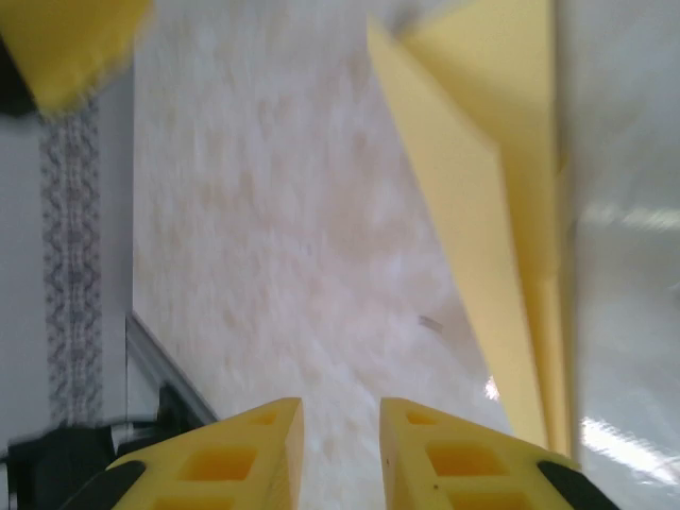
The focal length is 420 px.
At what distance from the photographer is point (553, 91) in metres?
0.134

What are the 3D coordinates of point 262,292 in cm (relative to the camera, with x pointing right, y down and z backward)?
(-5.4, 2.3, -29.0)

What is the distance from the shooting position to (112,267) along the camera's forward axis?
595 millimetres

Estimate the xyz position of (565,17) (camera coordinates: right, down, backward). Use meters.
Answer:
(0.071, -0.077, -0.131)

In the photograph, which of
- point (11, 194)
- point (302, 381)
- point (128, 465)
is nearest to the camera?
point (128, 465)

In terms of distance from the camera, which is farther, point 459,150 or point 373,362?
point 373,362

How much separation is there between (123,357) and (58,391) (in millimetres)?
92

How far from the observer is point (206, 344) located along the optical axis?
0.375m

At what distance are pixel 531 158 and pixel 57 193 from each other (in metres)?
0.599

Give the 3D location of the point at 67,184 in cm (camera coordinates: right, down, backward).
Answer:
(-36.3, -10.0, -55.0)

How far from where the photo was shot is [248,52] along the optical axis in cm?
29.3

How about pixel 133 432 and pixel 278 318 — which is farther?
pixel 133 432

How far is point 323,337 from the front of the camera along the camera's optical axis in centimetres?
23.6

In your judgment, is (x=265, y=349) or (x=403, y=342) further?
(x=265, y=349)

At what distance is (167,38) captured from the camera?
1.399 ft

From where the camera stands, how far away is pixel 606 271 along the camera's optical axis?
12.4 centimetres

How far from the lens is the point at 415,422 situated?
7.8 cm

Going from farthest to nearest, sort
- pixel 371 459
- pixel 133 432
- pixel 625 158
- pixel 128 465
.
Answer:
pixel 133 432, pixel 371 459, pixel 625 158, pixel 128 465

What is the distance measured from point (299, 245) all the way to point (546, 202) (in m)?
0.148

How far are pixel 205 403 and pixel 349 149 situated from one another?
28.6cm

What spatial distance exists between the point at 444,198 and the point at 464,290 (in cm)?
3.8

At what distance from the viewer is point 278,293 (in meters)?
0.273

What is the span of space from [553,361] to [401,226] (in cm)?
8.2
